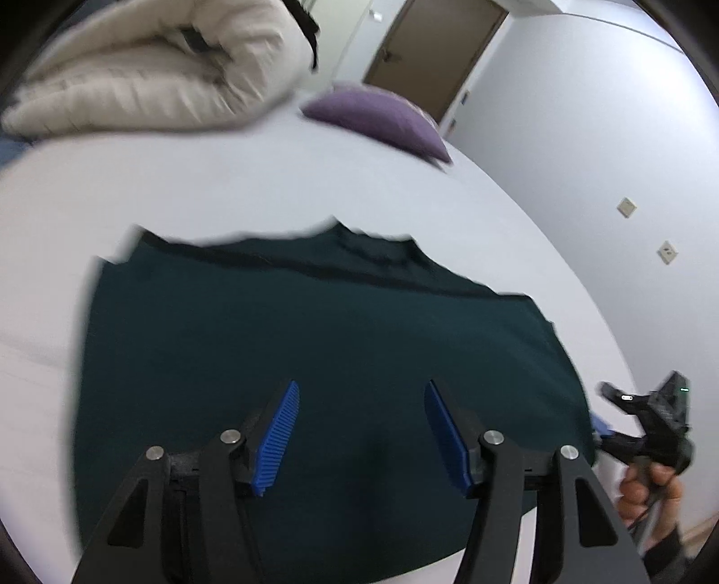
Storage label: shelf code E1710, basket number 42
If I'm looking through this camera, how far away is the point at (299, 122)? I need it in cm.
Approx. 51.9 centimeters
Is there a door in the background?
Yes, there is a brown door in the background.
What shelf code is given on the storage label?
The shelf code is E1710.
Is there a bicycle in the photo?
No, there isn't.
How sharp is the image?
The image is somewhat soft, with noticeable blur toward the left side.
